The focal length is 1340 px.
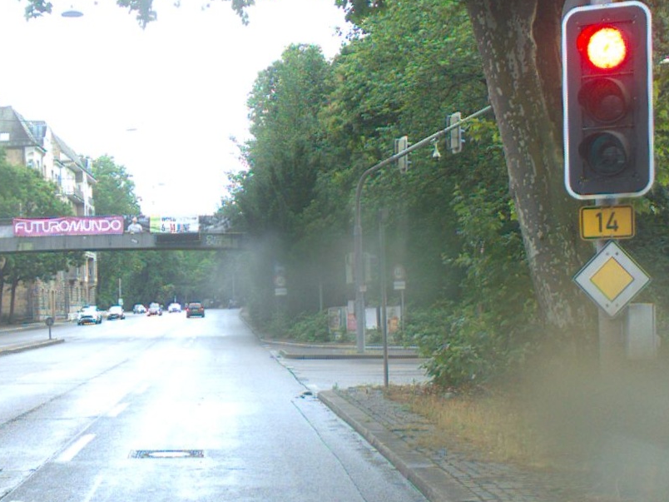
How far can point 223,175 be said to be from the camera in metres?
73.7

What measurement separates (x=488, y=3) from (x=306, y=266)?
1549 inches

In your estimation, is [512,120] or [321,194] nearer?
[512,120]

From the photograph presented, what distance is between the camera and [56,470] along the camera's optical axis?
12.9m

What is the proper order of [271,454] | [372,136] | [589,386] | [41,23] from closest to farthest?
[271,454] → [41,23] → [589,386] → [372,136]

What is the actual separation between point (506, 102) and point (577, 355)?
13.9 feet

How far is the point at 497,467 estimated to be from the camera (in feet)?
38.8

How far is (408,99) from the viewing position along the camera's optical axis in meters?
55.0

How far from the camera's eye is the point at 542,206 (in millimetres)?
22769

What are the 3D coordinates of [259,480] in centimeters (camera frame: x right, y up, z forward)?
(-68, -198, 1211)

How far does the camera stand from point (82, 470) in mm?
12830

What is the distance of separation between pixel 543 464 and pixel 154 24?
16.0 meters

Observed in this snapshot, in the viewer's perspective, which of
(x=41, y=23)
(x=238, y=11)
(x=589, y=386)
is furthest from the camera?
(x=238, y=11)

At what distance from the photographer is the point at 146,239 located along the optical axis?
74.2 m

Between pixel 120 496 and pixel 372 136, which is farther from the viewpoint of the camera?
pixel 372 136

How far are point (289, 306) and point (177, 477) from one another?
50364mm

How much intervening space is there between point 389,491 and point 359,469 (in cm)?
139

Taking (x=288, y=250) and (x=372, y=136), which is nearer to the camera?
(x=288, y=250)

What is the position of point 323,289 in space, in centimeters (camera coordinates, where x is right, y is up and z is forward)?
(-51, -165, 6031)

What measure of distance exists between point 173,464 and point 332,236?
47747 mm

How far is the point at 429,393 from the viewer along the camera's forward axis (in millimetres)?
21503

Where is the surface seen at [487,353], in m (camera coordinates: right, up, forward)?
(2.38, -1.53, 21.26)

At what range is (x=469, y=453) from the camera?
1278 centimetres
